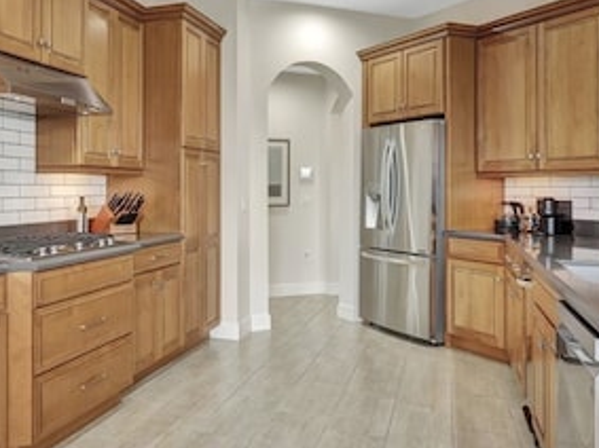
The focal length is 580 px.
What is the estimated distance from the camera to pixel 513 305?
14.1 ft

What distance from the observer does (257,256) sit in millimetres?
5243

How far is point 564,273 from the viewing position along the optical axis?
8.64 feet

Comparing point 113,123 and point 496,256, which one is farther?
point 496,256

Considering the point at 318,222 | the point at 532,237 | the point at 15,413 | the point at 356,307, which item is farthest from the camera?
the point at 318,222

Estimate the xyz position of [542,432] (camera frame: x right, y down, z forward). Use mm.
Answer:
(1054, 932, 2981)

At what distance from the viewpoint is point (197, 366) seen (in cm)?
416

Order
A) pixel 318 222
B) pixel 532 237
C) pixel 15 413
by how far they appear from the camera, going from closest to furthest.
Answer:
pixel 15 413
pixel 532 237
pixel 318 222

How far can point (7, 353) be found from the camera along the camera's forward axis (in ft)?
7.85

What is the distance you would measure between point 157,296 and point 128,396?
2.13ft

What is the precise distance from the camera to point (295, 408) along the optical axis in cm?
349

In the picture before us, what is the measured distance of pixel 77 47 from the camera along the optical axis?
3.02m

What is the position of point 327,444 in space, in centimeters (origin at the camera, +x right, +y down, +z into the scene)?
(10, 109, 305)

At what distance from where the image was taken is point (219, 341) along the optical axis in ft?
15.9

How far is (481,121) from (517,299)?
5.36 ft

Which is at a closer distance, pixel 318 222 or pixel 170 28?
pixel 170 28

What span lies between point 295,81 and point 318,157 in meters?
0.96

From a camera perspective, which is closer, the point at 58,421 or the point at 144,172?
the point at 58,421

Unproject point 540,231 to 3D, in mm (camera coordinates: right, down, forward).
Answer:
(1710, 35, 4765)

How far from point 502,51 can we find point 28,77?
3.65 m

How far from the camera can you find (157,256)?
3766mm

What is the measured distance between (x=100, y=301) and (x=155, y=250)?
0.78m

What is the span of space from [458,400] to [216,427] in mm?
1524
